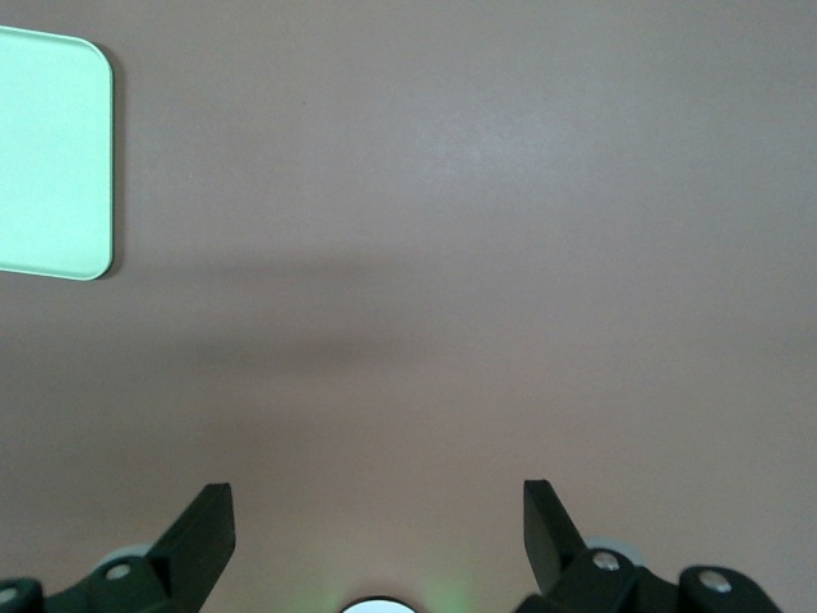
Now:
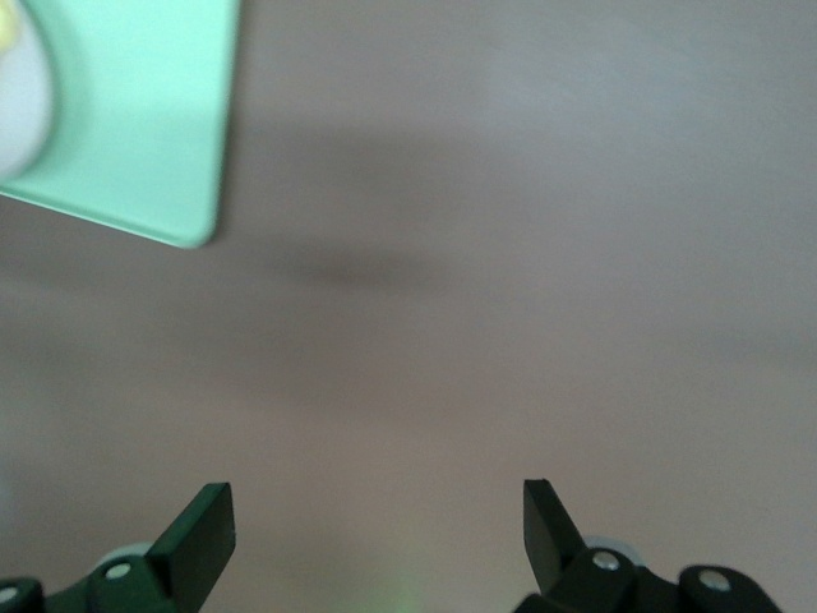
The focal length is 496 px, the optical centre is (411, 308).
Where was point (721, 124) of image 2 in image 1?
[459, 128]
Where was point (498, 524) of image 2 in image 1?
[384, 471]
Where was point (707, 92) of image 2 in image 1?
[444, 109]
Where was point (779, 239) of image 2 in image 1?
[520, 199]
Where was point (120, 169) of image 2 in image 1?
[29, 223]
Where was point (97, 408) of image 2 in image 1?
[21, 439]
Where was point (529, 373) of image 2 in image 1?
[377, 332]
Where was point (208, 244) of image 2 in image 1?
[109, 272]
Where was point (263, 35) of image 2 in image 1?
[134, 109]
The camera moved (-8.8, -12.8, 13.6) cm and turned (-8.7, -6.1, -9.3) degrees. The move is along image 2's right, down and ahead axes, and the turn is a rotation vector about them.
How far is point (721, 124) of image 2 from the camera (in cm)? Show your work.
In image 1: (459, 128)
Lens distortion: small
With the camera's turn undone = (459, 128) rotated by (8.7, 6.1, 9.3) degrees = (556, 48)
Disparity in x = 556 - 721 = -165 px
Pixels from centre = 556 - 411 = 145 px
Depth = (focal length · move right - pixels from centre · move ahead) / disparity = (496 · (-8.8) - 145 · 13.6) / (-165) = (-4364.8 - 1972) / (-165) = -6336.8 / (-165) = 38.4 cm
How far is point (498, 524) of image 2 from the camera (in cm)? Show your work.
In image 1: (384, 471)
Lens distortion: small
With the camera's turn undone = (384, 471) rotated by (8.7, 6.1, 9.3) degrees = (418, 389)
Disparity in y = 389 - 524 = -135 px
Pixels from centre = 389 - 308 = 81 px
Depth = (focal length · move down - pixels from centre · move ahead) / disparity = (496 · (-12.8) - 81 · 13.6) / (-135) = (-6348.8 - 1101.6) / (-135) = -7450.4 / (-135) = 55.2 cm
